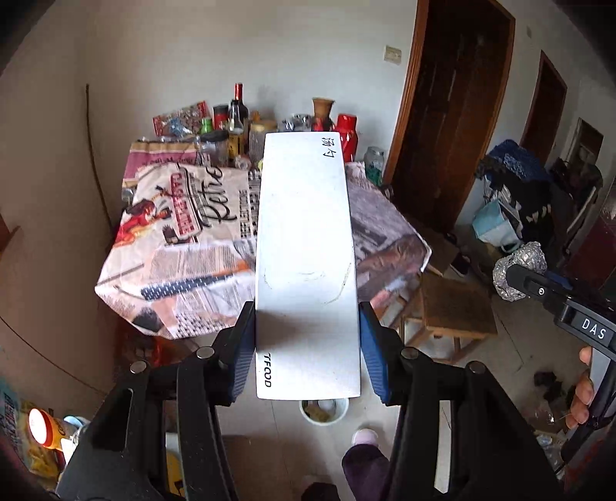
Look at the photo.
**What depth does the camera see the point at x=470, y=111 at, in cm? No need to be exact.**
118

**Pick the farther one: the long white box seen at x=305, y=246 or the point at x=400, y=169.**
point at x=400, y=169

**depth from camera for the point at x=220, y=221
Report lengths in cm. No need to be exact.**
52

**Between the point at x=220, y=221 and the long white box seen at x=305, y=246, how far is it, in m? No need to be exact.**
0.46

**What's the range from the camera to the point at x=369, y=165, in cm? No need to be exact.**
110

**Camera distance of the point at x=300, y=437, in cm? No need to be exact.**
72

